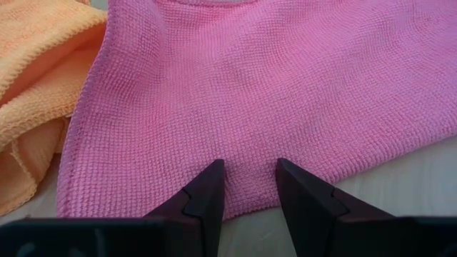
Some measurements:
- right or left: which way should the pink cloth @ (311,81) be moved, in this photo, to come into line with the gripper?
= left
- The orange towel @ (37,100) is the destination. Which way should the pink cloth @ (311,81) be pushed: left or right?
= left
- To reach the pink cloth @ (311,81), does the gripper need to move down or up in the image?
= up
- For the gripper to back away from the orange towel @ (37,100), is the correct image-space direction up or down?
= down
